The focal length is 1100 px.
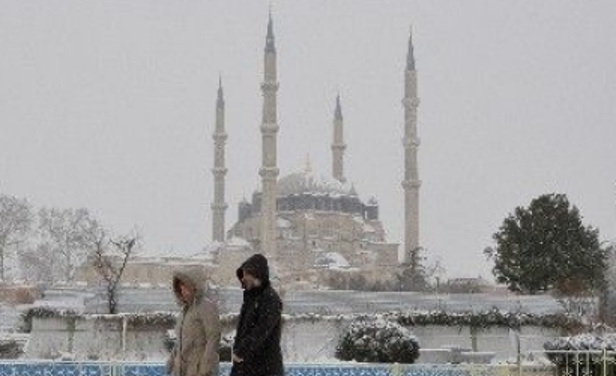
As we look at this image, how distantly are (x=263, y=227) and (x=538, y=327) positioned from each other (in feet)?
161

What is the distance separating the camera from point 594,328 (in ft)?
88.0

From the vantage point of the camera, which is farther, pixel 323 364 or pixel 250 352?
pixel 323 364

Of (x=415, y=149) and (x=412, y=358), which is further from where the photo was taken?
(x=415, y=149)

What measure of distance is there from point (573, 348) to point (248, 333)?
1137 centimetres

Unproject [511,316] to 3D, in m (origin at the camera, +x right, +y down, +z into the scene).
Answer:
(4.52, 2.86, 24.70)

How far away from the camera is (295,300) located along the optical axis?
42321 millimetres

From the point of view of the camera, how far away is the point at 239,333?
7407 mm

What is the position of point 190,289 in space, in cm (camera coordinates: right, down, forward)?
(-83, 71, 771)

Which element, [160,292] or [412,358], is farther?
[160,292]

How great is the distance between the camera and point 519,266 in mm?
45552

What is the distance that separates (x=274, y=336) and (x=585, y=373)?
37.3 feet

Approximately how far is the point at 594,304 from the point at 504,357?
19.3 metres

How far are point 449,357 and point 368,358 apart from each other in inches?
118

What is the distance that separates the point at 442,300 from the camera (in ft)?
132

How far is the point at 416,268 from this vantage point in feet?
246

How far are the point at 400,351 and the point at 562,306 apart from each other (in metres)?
21.6

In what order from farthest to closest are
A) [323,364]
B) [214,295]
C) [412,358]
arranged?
[214,295] > [412,358] > [323,364]

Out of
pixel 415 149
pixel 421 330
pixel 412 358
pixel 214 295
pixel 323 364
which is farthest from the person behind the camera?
pixel 415 149

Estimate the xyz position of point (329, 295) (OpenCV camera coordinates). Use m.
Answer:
(0.84, 4.16, 42.78)

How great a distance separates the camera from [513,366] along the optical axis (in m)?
17.5

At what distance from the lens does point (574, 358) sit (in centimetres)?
1763

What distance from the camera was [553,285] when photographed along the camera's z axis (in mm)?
45056
